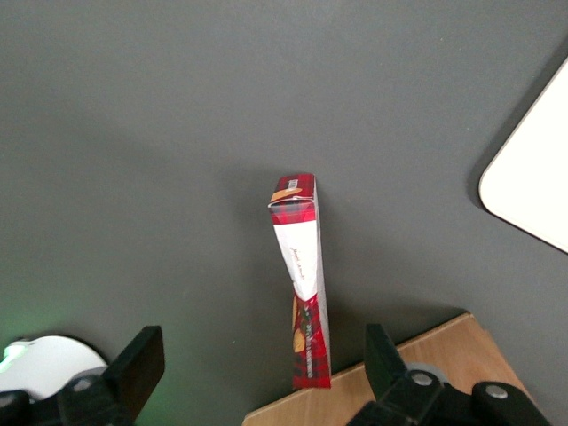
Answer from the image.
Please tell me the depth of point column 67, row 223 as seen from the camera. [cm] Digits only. 44.2
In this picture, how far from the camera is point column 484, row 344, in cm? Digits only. 37.5
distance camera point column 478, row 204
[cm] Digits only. 37.9
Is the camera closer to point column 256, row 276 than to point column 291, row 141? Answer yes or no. no
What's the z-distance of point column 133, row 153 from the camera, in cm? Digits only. 40.1
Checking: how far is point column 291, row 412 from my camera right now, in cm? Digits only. 46.3
